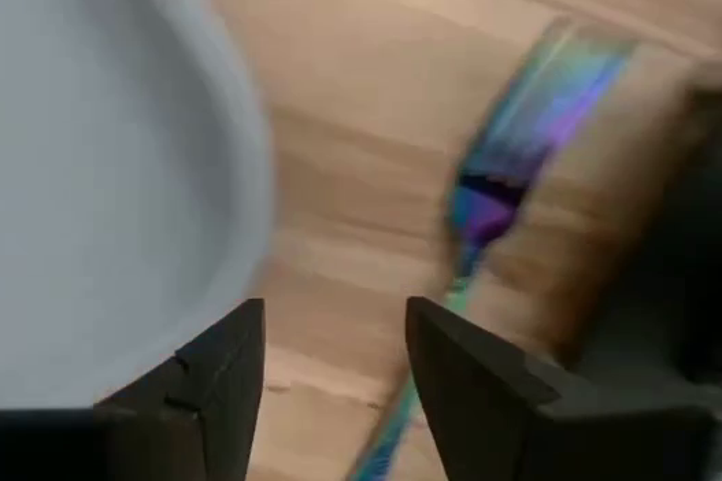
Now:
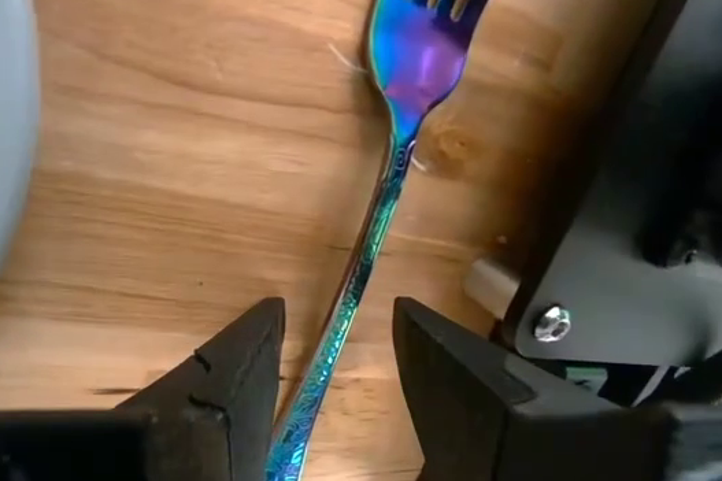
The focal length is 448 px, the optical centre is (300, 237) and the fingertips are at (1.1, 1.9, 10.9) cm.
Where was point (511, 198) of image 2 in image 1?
[562, 305]
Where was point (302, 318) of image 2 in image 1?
[394, 367]
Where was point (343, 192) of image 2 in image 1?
[431, 287]
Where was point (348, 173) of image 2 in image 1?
[433, 275]
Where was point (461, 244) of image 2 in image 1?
[521, 335]
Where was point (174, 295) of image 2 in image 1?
[318, 334]
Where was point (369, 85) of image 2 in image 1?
[448, 222]
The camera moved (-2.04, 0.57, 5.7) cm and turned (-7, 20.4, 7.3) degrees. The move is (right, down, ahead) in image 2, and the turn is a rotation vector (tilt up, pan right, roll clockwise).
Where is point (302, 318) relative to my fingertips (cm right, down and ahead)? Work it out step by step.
In image 1: (394, 367)
Lens distortion: small
With the camera's turn undone = (394, 367) rotated by (7, -20.4, -7.3) degrees = (244, 305)
Parallax in x = 244 − 302 = -58 px
Pixels from centre = 244 − 300 = -56 px
Depth = (focal length × move right − pixels from centre × move ahead) / parallax = (448 × (-2.04) − (-56) × 5.7) / (-58) = (-913.92 − (-319.2)) / (-58) = -594.72 / (-58) = 10.3 cm
Right of the camera = (x − centre x) × depth / focal length = (302 − 300) × 10.3 / 448 = 0.0 cm
Down from the camera = (y − centre y) × depth / focal length = (318 − 237) × 10.3 / 448 = 1.9 cm
From the fingertips = (right, down, depth) − fingertips = (0.0, 1.9, 10.3) − (1.1, 1.9, 10.9) = (-1.1, 0.0, -0.6) cm
Would closing now pinch that exact spot? yes
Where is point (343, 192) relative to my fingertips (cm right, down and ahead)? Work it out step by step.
In image 1: (431, 287)
Lens distortion: small
With the camera's turn undone = (431, 287) rotated by (7, -20.4, -7.3) degrees = (269, 224)
Parallax in x = 269 − 343 = -74 px
Pixels from centre = 269 − 300 = -31 px
Depth = (focal length × move right − pixels from centre × move ahead) / parallax = (448 × (-2.04) − (-31) × 5.7) / (-74) = (-913.92 − (-176.7)) / (-74) = -737.22 / (-74) = 10.0 cm
Right of the camera = (x − centre x) × depth / focal length = (343 − 300) × 10.0 / 448 = 1.0 cm
Down from the camera = (y − centre y) × depth / focal length = (192 − 237) × 10.0 / 448 = -1.0 cm
From the fingertips = (right, down, depth) − fingertips = (1.0, -1.0, 10.0) − (1.1, 1.9, 10.9) = (-0.1, -2.9, -0.9) cm
Would closing now pinch that exact spot? no
